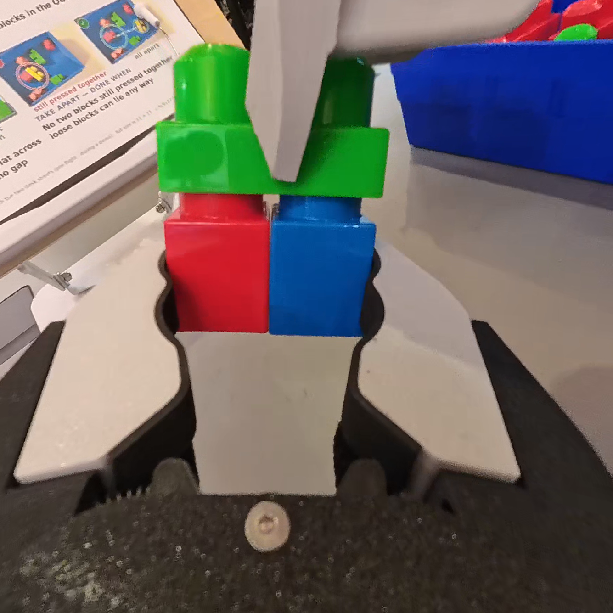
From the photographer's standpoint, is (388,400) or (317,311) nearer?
(388,400)

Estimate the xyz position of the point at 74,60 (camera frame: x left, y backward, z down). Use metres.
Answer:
(0.163, -0.227, -0.172)

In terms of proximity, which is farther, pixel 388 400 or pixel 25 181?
pixel 25 181

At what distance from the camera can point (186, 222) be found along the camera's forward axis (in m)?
0.102

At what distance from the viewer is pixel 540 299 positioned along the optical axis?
245 mm

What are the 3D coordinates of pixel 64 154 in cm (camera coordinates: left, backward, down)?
(16.6, -22.8, -10.4)

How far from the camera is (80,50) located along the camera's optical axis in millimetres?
229

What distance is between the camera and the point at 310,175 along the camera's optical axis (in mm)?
99

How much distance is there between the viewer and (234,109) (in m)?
0.093

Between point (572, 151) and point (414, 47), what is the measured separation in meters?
0.274

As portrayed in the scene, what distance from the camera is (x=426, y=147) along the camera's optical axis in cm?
37.6

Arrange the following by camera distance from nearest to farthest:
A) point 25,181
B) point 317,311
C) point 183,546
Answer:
point 183,546 → point 317,311 → point 25,181

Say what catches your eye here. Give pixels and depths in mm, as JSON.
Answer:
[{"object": "blue bin", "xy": [548, 114], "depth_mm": 271}, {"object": "blue block", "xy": [317, 277], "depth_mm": 113}, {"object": "green two-stud block", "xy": [210, 157], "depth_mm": 95}, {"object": "desk", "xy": [525, 305], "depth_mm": 245}, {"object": "red block", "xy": [216, 277], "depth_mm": 112}]

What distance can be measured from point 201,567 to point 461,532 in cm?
3.4

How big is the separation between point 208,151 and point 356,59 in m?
0.046

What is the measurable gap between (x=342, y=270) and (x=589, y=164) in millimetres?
276

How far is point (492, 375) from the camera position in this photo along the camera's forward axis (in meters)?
0.081

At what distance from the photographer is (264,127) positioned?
0.283 ft
